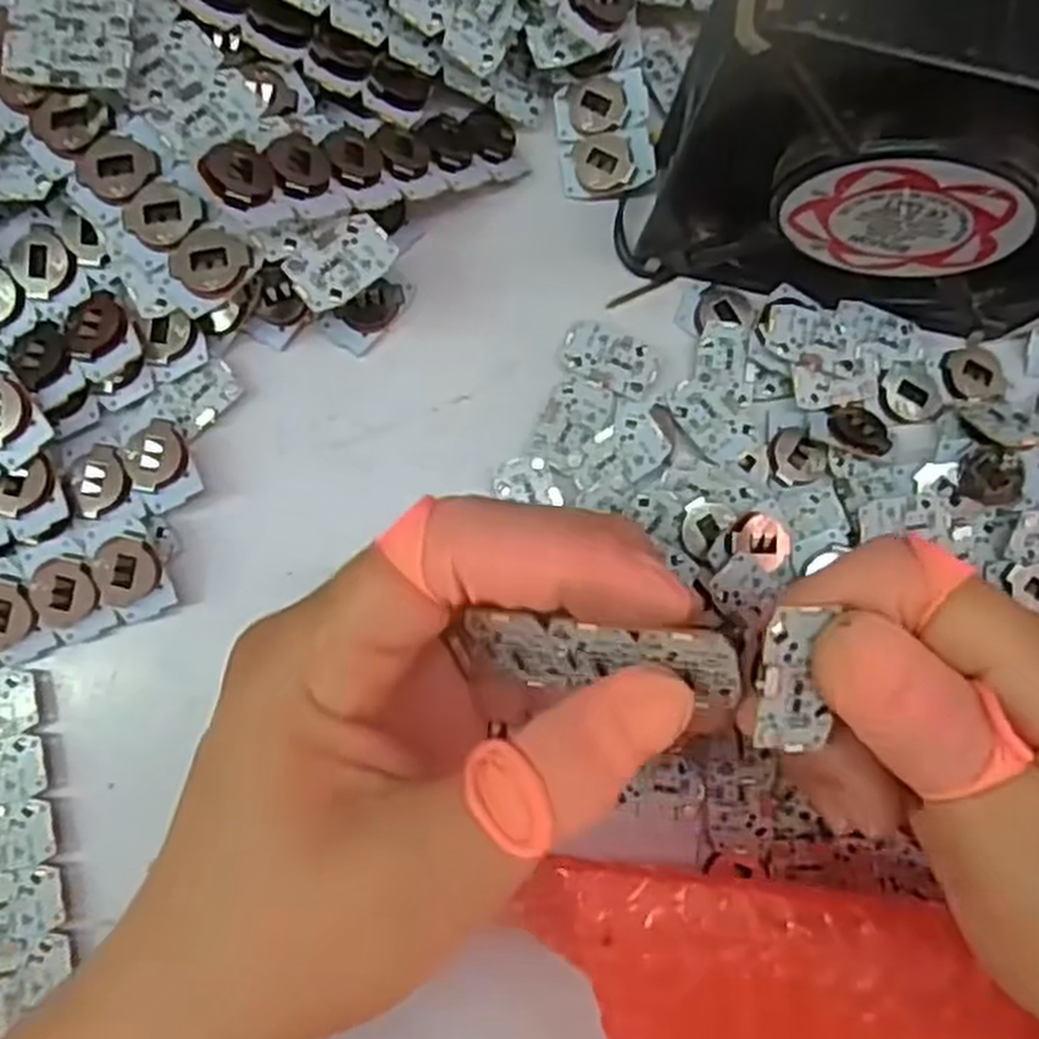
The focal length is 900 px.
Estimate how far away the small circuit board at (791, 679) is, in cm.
17.6
